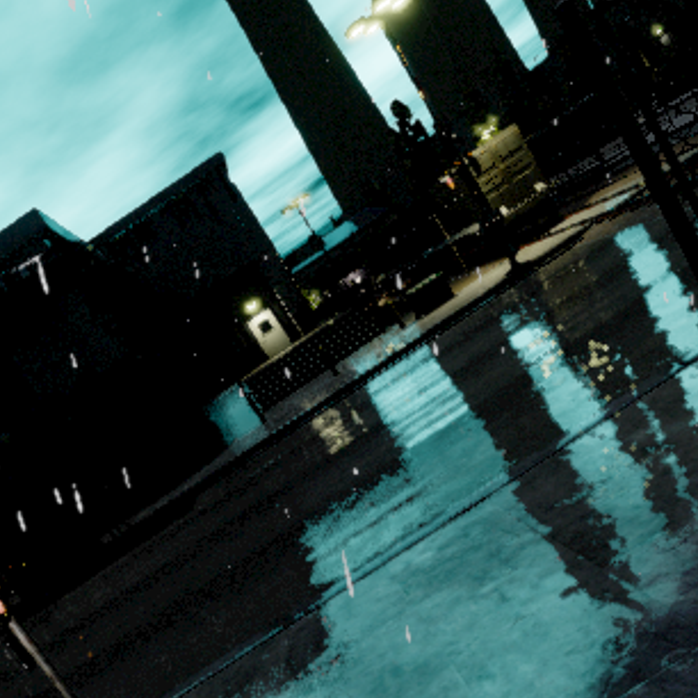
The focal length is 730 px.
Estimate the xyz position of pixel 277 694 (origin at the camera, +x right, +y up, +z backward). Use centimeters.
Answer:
(-63, -304, -599)

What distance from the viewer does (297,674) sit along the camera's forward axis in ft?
20.2

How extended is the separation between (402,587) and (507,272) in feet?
62.1

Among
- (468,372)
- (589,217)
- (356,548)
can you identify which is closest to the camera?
(356,548)

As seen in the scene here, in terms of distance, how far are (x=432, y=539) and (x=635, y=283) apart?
8.63 metres

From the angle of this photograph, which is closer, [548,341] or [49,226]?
[548,341]

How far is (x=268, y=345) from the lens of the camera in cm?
4134

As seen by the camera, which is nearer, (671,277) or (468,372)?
(671,277)

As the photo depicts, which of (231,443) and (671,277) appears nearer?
(671,277)

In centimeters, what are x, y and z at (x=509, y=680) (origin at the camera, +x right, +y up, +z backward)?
(102, -211, -445)

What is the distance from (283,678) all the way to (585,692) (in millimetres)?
3122

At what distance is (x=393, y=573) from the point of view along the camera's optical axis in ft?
23.3

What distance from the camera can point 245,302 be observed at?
41.1 m

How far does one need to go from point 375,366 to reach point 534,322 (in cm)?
777

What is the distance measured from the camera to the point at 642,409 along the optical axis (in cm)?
753

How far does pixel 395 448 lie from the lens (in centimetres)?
1308

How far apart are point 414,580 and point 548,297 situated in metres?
12.6

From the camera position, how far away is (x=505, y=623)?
5.12 meters

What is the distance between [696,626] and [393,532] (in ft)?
17.2

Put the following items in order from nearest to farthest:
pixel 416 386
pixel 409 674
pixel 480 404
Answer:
pixel 409 674 < pixel 480 404 < pixel 416 386

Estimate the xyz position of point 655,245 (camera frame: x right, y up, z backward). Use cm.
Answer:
(635, 201, -1649)

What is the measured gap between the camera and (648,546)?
5.09 m

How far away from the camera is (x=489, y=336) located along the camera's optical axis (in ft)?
59.2
